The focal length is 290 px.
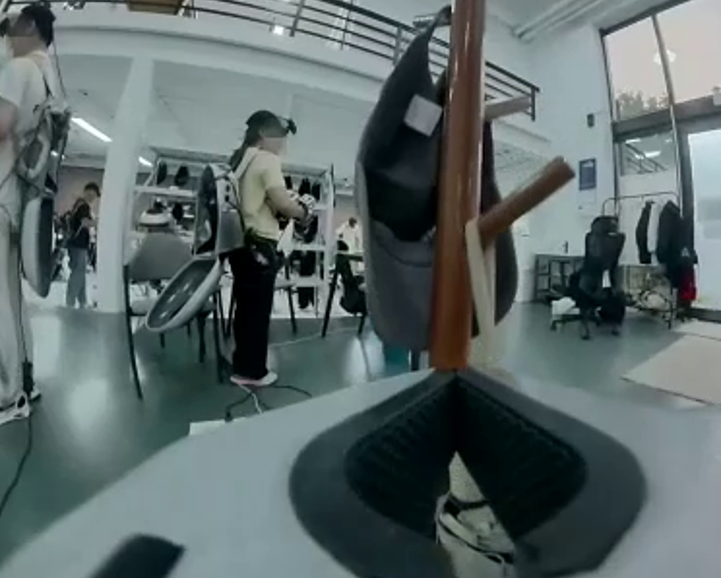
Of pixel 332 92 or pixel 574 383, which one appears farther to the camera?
pixel 332 92

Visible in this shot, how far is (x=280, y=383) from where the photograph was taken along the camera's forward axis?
1.653 m

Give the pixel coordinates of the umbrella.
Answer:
(479, 561)

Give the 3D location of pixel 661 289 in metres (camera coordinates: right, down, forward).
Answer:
(3.403, 0.202, 2.283)

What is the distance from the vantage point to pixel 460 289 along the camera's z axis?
0.183 meters

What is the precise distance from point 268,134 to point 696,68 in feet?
15.654

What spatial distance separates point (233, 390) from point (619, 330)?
10.447 feet

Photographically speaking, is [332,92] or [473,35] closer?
[473,35]

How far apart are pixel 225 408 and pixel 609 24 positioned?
20.141 feet

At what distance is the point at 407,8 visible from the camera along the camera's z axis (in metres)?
2.852

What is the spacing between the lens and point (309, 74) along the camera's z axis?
2.504m

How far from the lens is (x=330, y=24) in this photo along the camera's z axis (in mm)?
2633

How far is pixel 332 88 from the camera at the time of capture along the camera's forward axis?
2602 mm

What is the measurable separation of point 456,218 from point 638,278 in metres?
4.071

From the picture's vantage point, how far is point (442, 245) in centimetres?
18.1

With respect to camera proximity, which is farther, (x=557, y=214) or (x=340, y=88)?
(x=557, y=214)

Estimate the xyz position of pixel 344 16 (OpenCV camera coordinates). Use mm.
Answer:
(-416, -3212, 2675)

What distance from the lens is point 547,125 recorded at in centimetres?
338.2
